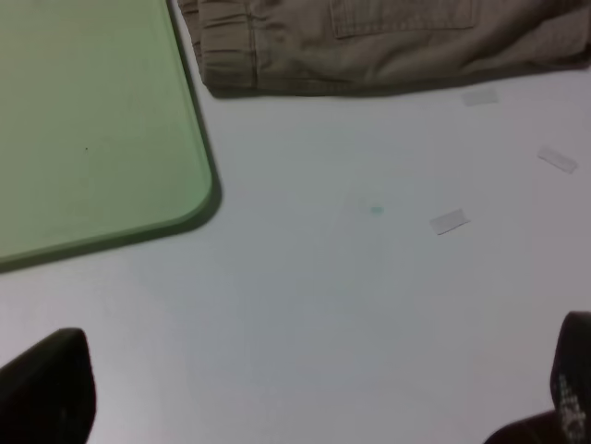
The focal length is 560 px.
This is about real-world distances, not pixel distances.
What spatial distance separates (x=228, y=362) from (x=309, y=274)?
0.261 feet

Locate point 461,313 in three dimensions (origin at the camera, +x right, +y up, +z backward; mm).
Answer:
(106, -57, -373)

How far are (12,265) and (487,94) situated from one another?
0.38 metres

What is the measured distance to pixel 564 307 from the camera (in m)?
0.38

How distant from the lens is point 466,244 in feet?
1.31

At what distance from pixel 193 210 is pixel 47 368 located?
0.29 meters

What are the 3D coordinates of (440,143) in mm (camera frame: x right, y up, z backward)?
(110, 65, -442)

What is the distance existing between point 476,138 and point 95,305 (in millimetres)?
308

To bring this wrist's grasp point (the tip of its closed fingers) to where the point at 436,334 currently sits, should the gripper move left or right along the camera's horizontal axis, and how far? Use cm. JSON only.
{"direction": "right", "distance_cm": 8.5}

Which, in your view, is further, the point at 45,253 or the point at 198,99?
the point at 198,99

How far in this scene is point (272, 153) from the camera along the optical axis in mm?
430

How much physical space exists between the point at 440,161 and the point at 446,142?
1.9cm

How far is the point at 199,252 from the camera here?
38.5 centimetres

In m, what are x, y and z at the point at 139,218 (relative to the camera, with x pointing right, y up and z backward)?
(-0.111, 0.005, -0.388)

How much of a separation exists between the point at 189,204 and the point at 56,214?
0.09 metres

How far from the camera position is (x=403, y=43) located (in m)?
0.45

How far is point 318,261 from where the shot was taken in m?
0.39

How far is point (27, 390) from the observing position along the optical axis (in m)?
0.10

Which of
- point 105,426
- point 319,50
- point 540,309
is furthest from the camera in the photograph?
point 319,50

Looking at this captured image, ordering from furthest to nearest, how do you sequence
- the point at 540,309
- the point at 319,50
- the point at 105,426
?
the point at 319,50 → the point at 540,309 → the point at 105,426

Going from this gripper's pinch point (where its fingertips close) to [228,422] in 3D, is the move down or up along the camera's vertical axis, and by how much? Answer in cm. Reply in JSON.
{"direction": "down", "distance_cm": 8.5}

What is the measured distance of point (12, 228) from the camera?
380 millimetres

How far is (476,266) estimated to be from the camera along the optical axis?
1.279 feet

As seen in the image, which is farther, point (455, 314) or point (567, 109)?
point (567, 109)

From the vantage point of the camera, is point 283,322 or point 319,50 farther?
point 319,50

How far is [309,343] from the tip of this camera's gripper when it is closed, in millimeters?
237

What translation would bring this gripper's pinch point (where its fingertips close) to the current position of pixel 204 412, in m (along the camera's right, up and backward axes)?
(-0.060, -0.080, -0.209)
